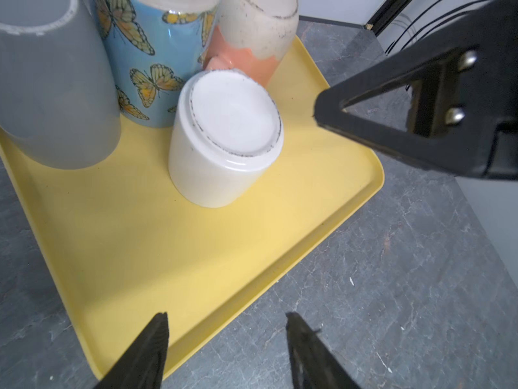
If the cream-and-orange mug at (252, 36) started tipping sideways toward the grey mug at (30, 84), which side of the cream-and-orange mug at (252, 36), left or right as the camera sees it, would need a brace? Left.
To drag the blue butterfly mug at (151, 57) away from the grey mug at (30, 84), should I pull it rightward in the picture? Yes.
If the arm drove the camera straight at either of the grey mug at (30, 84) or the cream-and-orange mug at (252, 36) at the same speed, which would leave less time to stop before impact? The grey mug.
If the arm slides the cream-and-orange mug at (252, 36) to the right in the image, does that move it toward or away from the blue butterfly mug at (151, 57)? Away from.
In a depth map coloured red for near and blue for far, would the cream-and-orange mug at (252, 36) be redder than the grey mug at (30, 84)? No.
